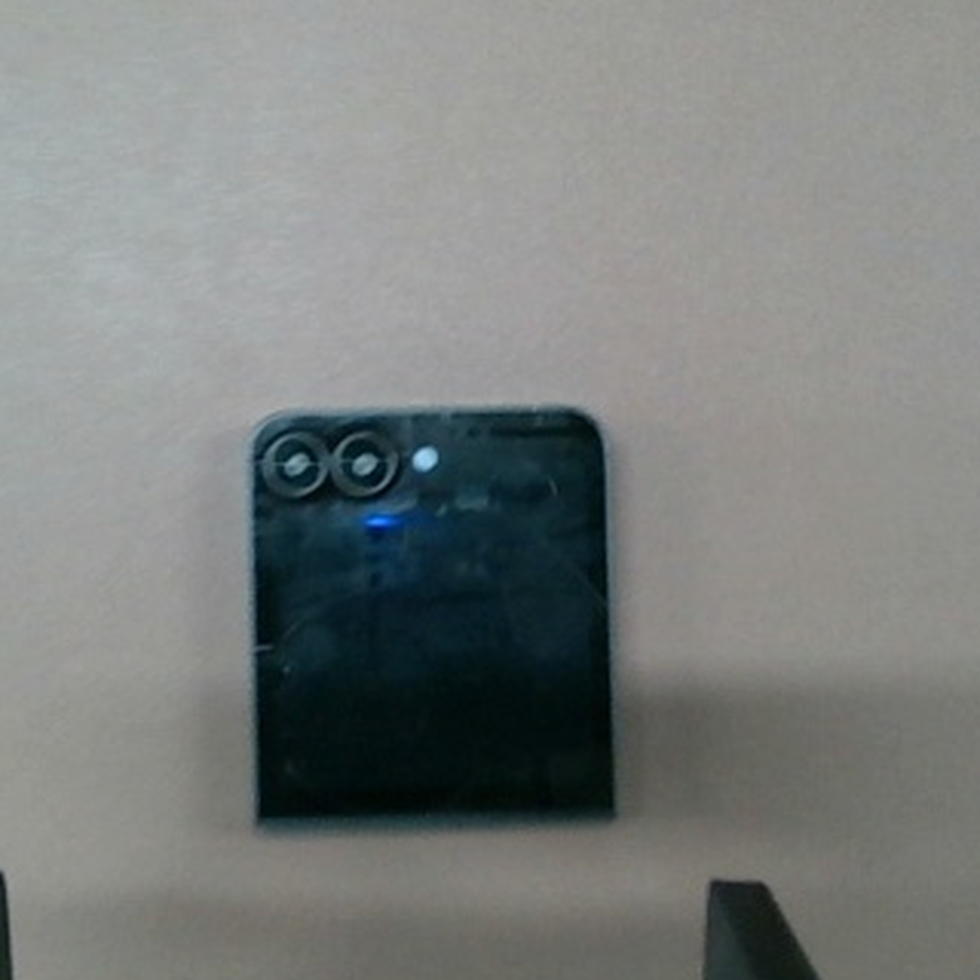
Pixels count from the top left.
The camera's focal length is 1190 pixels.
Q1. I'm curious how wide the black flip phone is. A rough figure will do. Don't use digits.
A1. seventy-one millimetres

